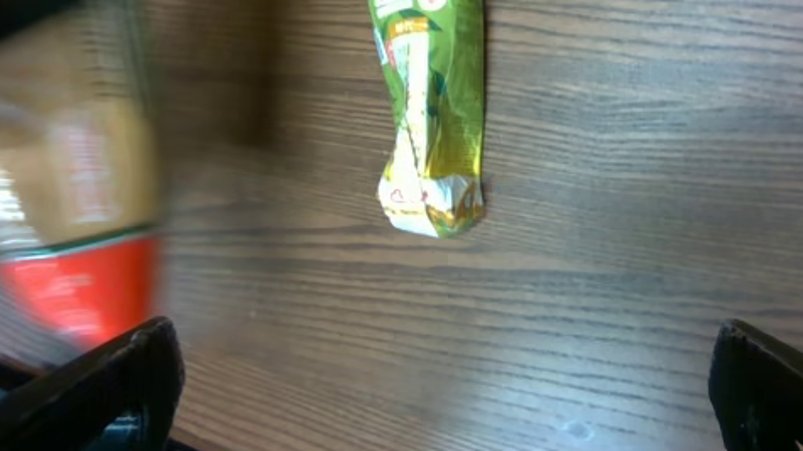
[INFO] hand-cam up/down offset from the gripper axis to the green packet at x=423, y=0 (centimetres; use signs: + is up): +2.5
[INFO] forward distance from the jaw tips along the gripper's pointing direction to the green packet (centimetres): 21.1
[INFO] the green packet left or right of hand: left
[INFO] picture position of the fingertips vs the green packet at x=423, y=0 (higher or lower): lower
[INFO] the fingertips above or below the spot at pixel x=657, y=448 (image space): above
